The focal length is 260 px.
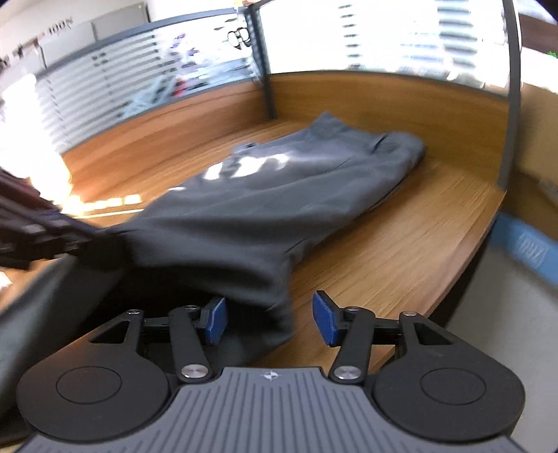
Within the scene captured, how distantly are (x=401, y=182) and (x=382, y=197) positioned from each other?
0.06 m

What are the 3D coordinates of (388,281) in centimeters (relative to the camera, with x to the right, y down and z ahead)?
(9.4, 3.7, 18.9)

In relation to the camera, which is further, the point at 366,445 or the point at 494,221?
the point at 494,221

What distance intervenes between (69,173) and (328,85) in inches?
23.31

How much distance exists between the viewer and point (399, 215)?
0.24 m

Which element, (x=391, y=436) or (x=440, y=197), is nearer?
(x=391, y=436)

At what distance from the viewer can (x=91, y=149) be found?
457mm

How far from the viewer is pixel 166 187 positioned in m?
0.44

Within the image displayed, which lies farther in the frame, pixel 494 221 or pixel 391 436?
pixel 494 221

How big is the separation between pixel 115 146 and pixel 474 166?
0.67 meters

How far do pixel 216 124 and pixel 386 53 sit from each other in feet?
1.38

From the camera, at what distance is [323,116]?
16.03 inches

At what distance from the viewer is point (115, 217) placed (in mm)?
391

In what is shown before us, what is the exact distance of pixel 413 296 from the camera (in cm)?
17.1

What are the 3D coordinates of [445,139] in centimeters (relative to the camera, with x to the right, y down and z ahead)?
(24.9, -13.5, 29.2)

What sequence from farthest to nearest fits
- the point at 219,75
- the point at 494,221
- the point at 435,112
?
the point at 219,75, the point at 435,112, the point at 494,221

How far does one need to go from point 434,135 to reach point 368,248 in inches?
9.24

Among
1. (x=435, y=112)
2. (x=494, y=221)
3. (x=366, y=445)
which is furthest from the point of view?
(x=435, y=112)

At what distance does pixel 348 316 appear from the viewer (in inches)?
3.58

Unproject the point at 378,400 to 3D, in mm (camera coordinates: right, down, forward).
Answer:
(23, 35, 44)

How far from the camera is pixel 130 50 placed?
0.40 meters

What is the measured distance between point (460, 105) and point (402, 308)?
28.4cm

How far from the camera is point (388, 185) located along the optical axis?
0.815 feet
